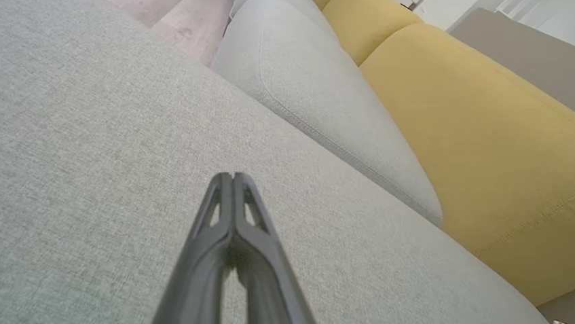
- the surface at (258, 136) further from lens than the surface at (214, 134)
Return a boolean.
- True
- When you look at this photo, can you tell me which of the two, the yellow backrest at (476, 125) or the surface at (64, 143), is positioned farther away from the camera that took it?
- The yellow backrest at (476, 125)
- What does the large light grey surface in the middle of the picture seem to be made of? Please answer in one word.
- Fabric
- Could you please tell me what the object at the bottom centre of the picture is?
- It is a grey two-fingered gripper.
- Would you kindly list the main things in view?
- Gripper, sofa, cushions, floor, wall
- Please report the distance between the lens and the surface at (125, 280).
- 0.140 m
